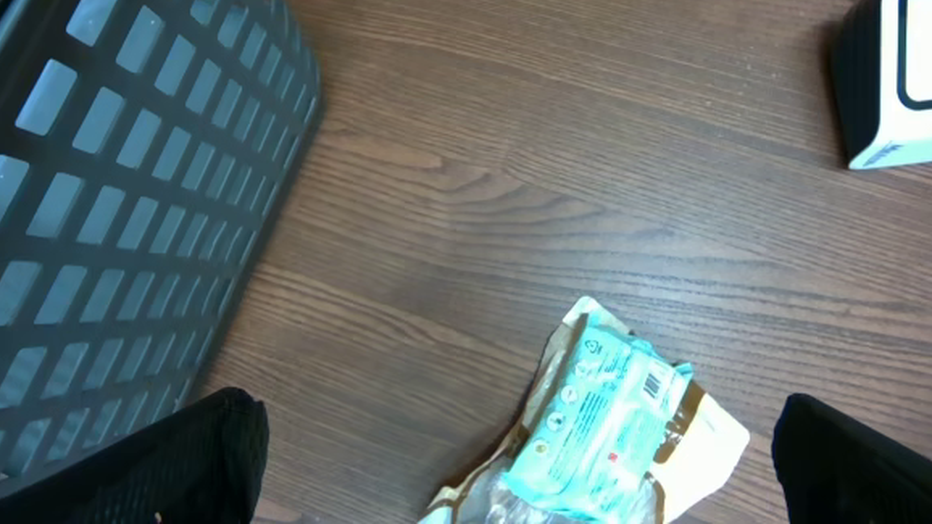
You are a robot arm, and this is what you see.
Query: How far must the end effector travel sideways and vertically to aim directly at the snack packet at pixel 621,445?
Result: 7.1 centimeters to the right and 19.4 centimeters down
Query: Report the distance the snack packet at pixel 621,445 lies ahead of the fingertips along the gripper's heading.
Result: 16.8 centimeters
